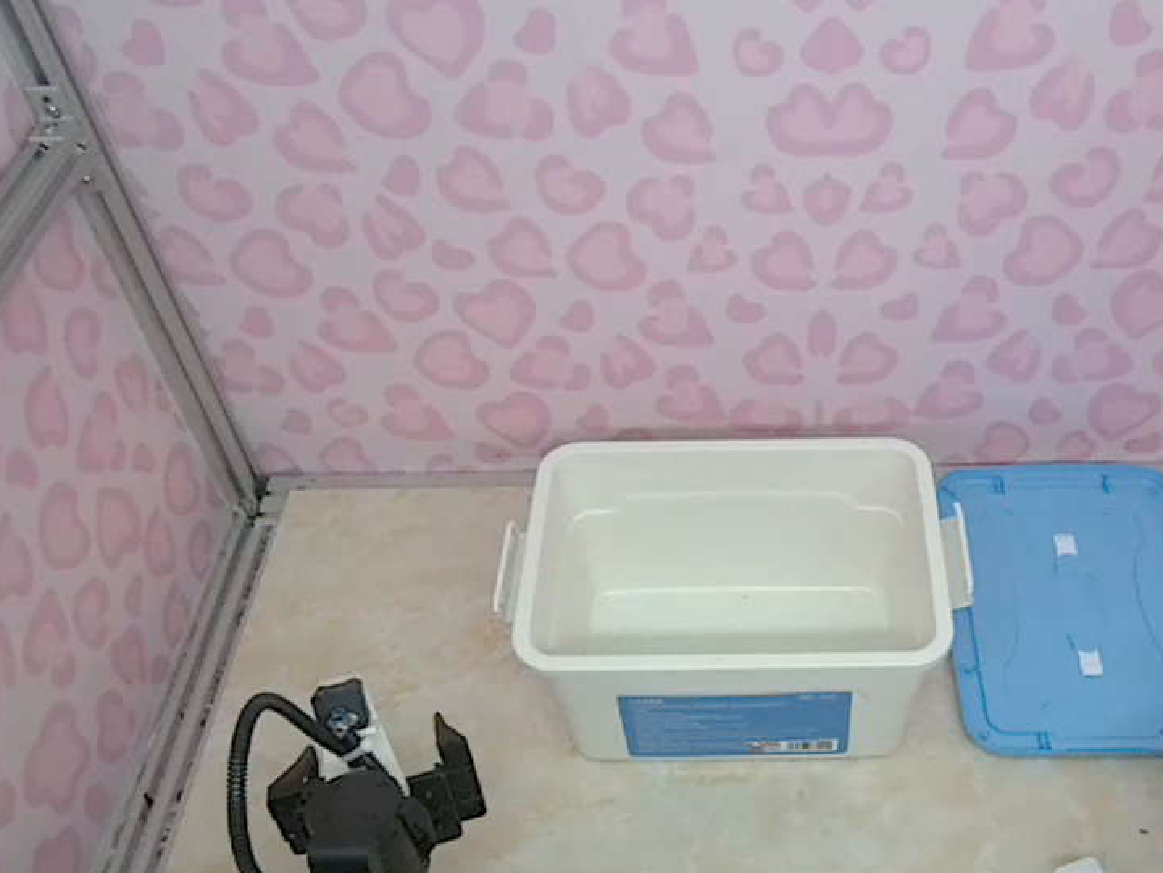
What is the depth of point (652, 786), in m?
1.007
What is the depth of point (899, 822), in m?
0.987
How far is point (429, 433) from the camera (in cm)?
122.4
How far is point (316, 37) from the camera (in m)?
0.926
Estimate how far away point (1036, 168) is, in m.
1.017
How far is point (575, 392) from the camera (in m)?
1.193
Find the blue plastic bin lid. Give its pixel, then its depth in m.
(1089, 581), 1.136 m
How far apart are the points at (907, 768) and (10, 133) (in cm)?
85.0
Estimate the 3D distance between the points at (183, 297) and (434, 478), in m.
0.292
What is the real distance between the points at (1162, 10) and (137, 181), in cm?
83.4
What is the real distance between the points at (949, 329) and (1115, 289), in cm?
15.3
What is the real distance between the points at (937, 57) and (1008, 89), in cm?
6.4
